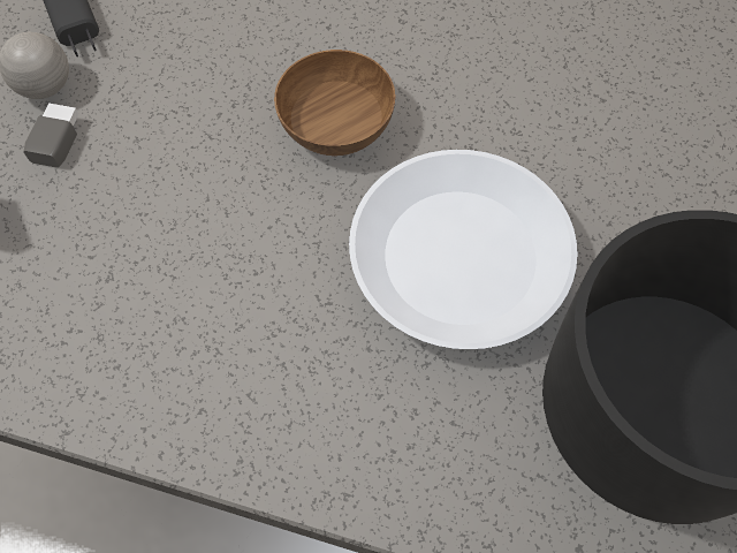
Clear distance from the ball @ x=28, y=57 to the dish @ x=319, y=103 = 0.142 m
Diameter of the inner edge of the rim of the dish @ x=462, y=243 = 0.125 m
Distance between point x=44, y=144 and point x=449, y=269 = 0.267 m
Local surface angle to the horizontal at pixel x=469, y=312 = 0°
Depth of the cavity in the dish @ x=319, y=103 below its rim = 0.021 m
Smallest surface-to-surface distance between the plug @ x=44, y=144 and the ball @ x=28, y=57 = 0.006 m
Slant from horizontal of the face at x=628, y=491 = 88°
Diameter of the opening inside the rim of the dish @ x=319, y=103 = 0.074 m
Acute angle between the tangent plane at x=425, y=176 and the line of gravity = 49°
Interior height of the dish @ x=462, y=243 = 0.015 m
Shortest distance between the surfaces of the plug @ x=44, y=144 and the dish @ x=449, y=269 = 0.195 m
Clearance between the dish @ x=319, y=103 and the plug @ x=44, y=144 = 0.132 m
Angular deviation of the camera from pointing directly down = 27°
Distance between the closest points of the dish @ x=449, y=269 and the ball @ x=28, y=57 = 0.219 m
